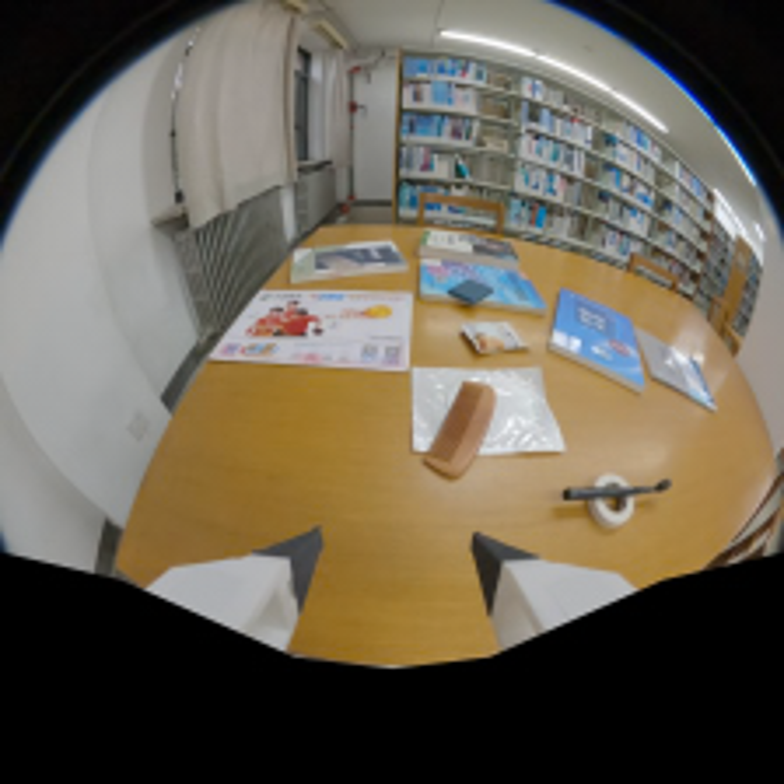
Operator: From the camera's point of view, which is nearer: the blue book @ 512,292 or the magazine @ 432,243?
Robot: blue book
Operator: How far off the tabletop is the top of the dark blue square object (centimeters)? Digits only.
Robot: 1.7
